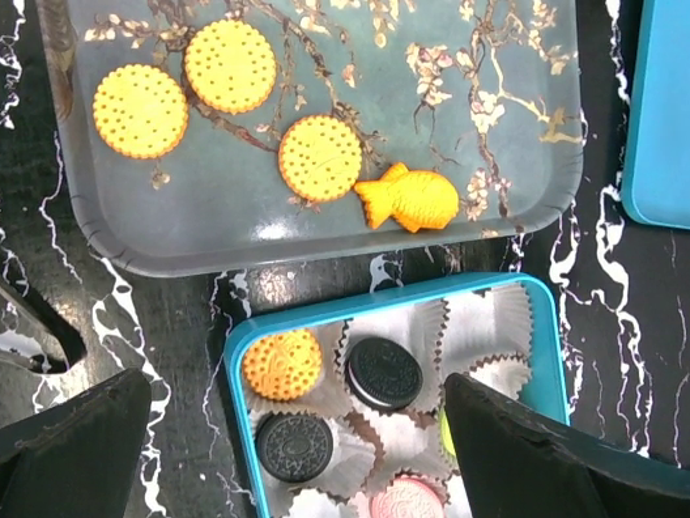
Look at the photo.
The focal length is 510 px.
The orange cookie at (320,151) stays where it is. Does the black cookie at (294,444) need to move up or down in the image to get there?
Up

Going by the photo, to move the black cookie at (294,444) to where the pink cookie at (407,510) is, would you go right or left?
Right

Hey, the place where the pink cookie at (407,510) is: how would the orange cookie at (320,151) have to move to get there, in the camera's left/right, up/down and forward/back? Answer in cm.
Right by 5.4 cm / down by 21.3 cm / forward by 2.6 cm

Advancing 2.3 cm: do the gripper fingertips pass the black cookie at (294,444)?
Nope

